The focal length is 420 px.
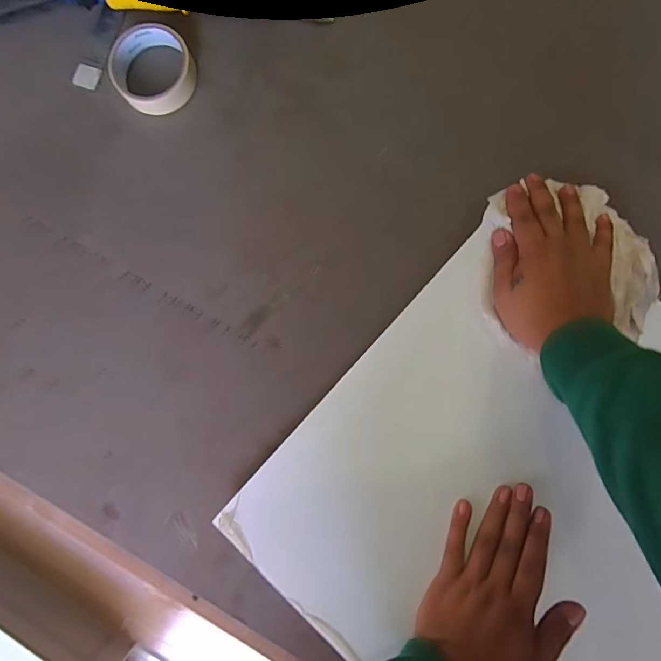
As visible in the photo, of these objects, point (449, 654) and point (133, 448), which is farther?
point (133, 448)

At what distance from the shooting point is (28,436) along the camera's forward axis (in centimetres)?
44.5

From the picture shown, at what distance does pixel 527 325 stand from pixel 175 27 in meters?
0.480

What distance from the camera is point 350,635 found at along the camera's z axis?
397 mm

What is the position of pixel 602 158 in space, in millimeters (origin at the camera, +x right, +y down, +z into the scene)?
(292, -185, 450)

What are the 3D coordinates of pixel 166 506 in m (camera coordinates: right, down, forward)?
(-0.170, 0.183, 0.435)

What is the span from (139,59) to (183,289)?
0.874 feet

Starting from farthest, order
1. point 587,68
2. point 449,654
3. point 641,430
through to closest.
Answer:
point 587,68
point 449,654
point 641,430

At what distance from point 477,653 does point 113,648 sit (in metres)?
1.049

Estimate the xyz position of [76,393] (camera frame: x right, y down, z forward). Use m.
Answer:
(-0.272, 0.068, 0.449)

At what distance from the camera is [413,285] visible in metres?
0.443

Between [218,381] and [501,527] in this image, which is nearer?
[501,527]

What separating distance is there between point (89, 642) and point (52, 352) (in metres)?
0.954

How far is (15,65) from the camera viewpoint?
0.491m

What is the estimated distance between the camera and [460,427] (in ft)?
1.332

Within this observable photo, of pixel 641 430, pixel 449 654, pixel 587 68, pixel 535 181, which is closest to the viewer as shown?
pixel 641 430

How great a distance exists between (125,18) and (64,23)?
0.256 ft

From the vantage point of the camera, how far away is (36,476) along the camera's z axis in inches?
17.26

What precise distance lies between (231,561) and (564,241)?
0.449 m

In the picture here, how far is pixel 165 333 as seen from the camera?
44.7 centimetres

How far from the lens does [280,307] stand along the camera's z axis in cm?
45.0

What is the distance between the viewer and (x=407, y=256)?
44.6 centimetres

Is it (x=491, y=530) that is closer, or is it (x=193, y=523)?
(x=491, y=530)
